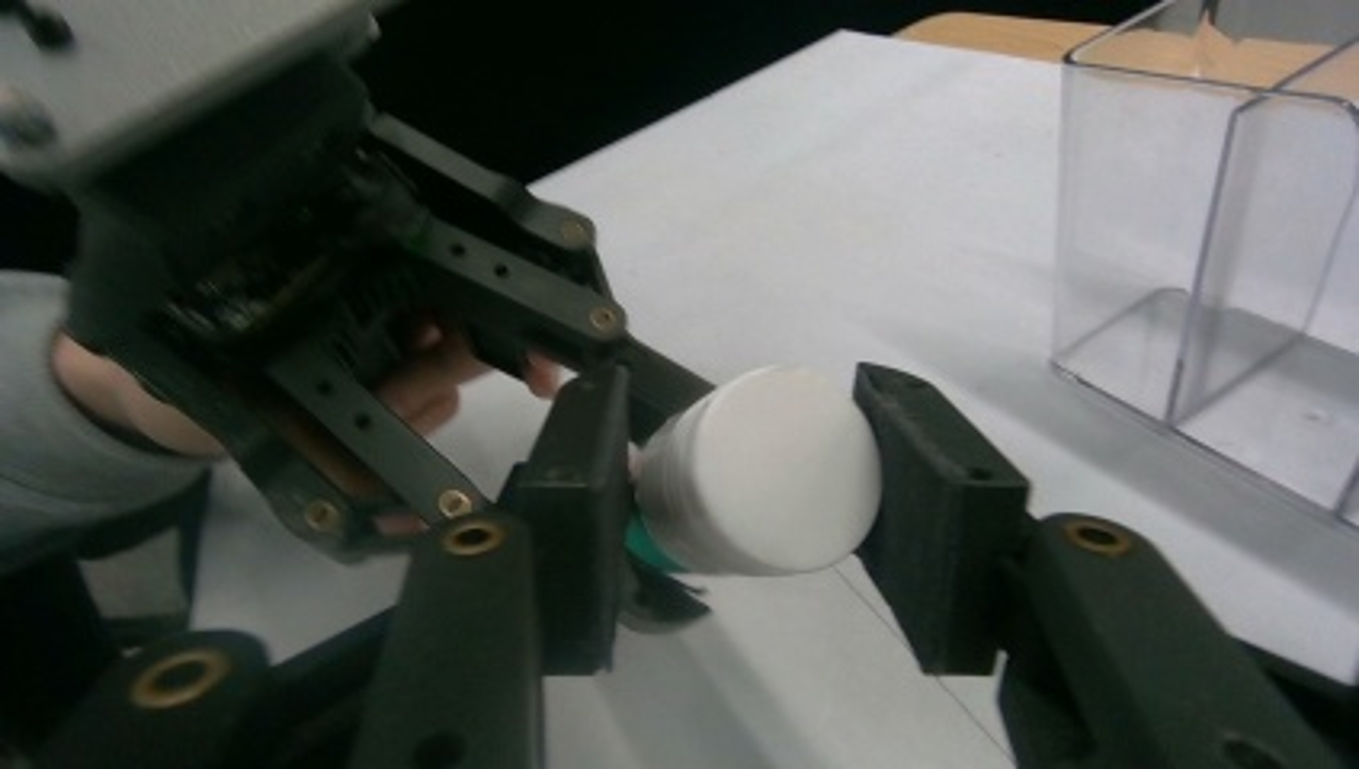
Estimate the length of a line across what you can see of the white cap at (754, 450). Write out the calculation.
Real size ~ 2.5 cm
Endpoints: (754, 370), (754, 575)
Apparent size = 575 - 370 = 205 px
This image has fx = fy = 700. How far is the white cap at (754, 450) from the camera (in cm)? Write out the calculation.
Distance from the camera = focal length * real size / apparent size = 700 * 2.5 / 205 = 8.5 cm
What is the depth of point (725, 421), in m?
0.085
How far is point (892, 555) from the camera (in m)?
0.085
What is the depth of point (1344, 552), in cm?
16.3
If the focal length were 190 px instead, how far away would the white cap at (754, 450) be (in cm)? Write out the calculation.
Distance from the camera = focal length * real size / apparent size = 190 * 2.5 / 205 = 2.3 cm
